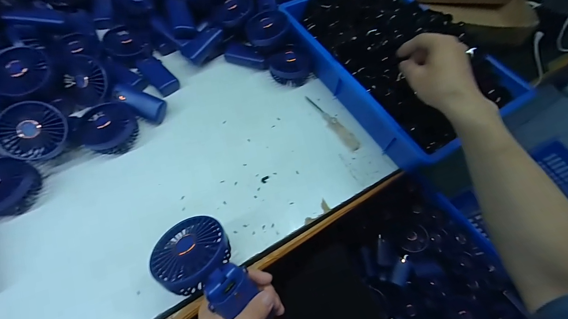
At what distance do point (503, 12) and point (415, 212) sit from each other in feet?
1.894

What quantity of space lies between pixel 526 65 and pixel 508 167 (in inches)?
18.46

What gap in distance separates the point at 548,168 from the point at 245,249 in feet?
4.692

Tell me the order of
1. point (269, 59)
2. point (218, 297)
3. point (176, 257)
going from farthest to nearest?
point (269, 59) → point (176, 257) → point (218, 297)

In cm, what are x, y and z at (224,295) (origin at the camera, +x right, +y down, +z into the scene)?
(-6.0, 13.6, 26.5)

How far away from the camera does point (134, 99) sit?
1.505ft

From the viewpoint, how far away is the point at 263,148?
47.7 cm

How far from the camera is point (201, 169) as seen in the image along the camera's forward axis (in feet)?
1.468

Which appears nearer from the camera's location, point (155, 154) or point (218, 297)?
point (218, 297)

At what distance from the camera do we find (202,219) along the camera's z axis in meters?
0.327

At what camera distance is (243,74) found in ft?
1.828

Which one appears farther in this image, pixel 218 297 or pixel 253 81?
pixel 253 81

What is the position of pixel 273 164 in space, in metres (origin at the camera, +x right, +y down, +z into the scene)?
(-0.018, 0.008, 0.463)

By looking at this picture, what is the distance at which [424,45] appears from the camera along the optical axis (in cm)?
35.6

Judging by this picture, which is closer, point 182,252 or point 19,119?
point 182,252

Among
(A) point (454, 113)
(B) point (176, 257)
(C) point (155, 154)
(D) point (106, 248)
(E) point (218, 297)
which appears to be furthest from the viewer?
(C) point (155, 154)

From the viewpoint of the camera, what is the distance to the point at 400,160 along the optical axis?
45.0cm

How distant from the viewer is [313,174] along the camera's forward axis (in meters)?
0.456

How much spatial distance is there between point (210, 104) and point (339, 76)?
252mm

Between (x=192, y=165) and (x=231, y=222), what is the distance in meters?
0.122

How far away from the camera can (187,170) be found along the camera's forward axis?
0.446 meters

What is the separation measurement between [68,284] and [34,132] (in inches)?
8.81

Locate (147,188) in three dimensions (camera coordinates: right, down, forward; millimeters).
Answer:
(-221, 48, 431)
